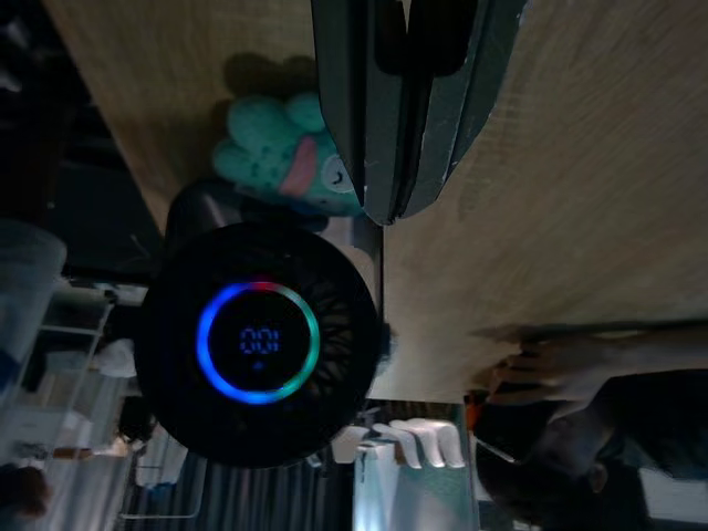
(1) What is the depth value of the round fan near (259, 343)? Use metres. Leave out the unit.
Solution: 0.267
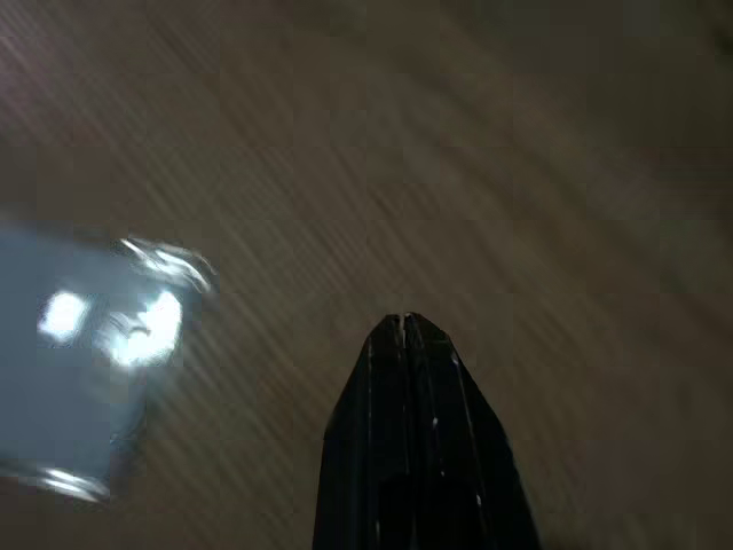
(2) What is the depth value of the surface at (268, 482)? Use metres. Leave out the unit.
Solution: 0.107
